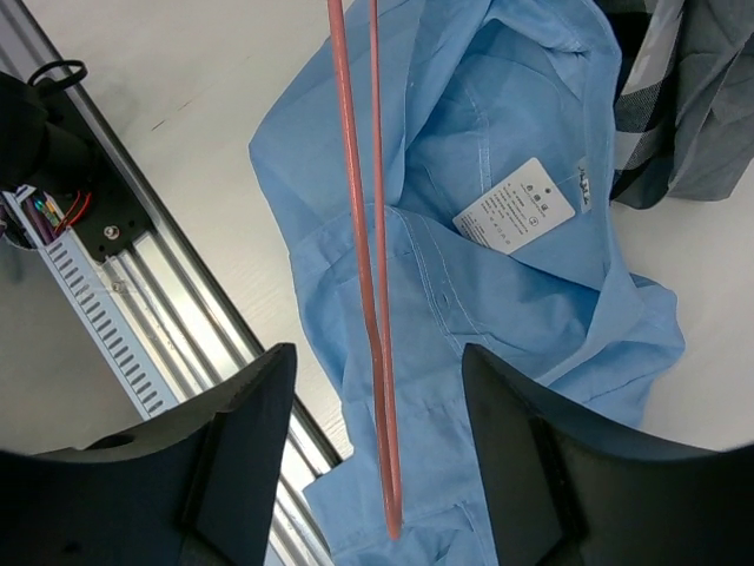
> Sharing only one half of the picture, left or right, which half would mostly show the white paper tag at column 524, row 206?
right
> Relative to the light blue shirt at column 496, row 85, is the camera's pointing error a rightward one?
no
